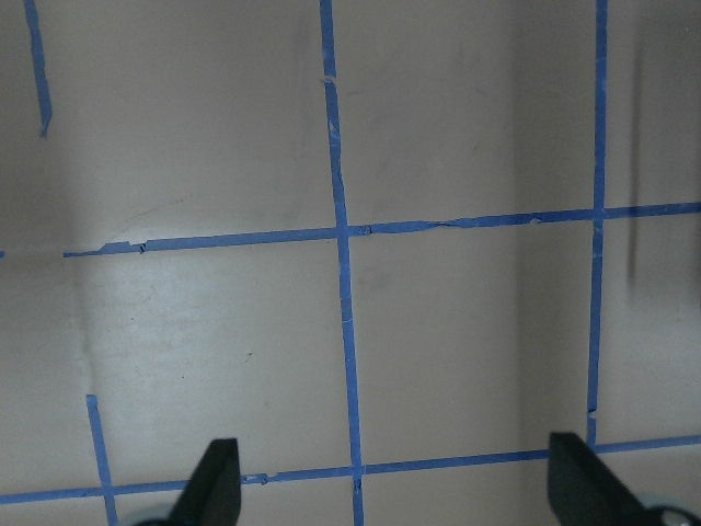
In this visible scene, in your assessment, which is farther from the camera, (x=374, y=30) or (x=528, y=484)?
(x=528, y=484)

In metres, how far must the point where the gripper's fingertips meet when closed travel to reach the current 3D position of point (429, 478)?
0.391

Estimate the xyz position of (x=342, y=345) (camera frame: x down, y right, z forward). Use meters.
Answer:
(0.078, -0.010, 0.481)

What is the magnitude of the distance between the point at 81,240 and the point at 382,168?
275 millimetres

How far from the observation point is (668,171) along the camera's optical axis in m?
0.464

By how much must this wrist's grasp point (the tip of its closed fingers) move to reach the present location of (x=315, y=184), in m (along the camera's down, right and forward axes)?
(-0.127, -0.044, 0.292)

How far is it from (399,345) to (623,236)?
0.233m

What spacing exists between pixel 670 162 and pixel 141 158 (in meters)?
0.474

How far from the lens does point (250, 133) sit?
442 mm

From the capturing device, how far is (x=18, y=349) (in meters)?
0.468

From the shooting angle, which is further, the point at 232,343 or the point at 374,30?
the point at 232,343

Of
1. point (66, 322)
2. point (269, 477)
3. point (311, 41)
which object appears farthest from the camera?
point (269, 477)

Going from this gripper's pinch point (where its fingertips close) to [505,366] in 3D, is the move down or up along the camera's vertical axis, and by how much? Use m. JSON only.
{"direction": "down", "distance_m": 0.042}

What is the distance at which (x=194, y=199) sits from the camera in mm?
450

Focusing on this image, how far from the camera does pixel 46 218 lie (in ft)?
1.468

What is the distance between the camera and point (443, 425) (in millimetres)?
501

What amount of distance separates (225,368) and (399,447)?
0.187 meters

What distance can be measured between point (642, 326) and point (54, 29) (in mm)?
590

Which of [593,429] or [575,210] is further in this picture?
[593,429]

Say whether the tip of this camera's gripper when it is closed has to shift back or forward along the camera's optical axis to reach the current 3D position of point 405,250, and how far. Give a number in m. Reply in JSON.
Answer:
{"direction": "forward", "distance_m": 0.307}

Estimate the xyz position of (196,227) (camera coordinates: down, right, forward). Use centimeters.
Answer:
(-3.2, -13.9, 45.5)

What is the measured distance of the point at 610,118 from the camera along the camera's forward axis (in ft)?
1.487

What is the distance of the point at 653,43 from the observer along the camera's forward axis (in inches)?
17.42

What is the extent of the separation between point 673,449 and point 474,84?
418mm

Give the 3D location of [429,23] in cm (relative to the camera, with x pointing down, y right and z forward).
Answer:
(-20.3, 6.5, 43.2)

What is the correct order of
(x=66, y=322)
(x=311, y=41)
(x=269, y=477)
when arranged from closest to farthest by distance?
(x=311, y=41) → (x=66, y=322) → (x=269, y=477)

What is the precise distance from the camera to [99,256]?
0.456 metres
